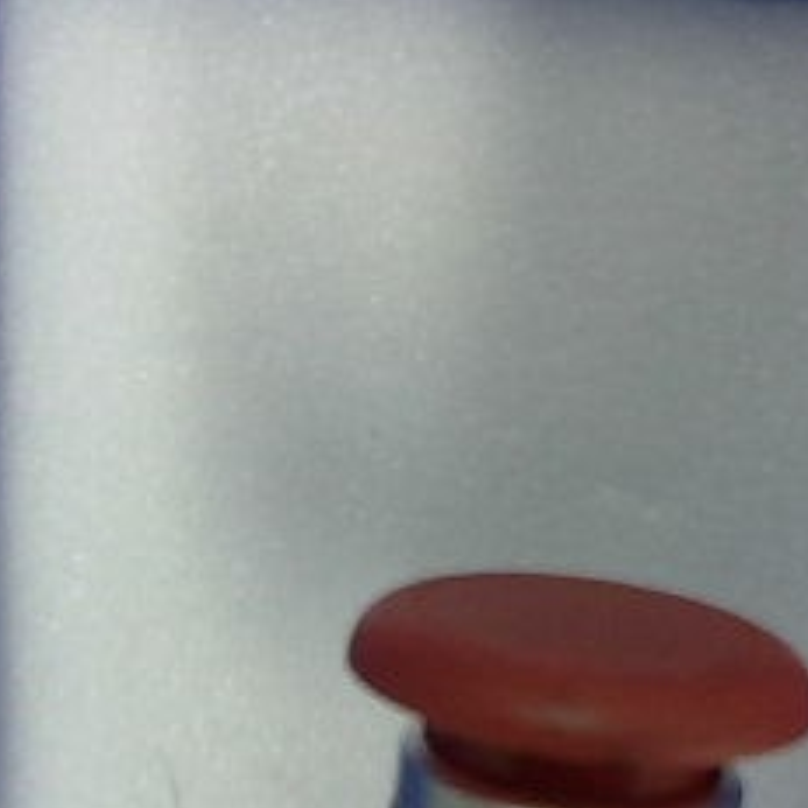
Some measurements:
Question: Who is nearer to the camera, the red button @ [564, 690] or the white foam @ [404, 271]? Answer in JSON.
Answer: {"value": "red button"}

